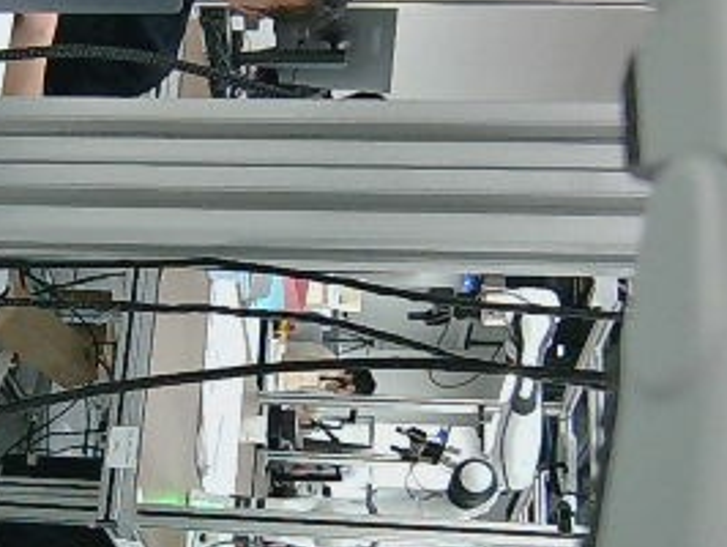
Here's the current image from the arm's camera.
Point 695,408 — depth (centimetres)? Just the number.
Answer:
7.9
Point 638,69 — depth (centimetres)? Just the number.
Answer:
9.2
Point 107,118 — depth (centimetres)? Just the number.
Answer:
48.3
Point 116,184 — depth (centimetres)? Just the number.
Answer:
47.1
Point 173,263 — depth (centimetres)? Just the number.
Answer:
47.9
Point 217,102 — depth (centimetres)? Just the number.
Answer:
48.8
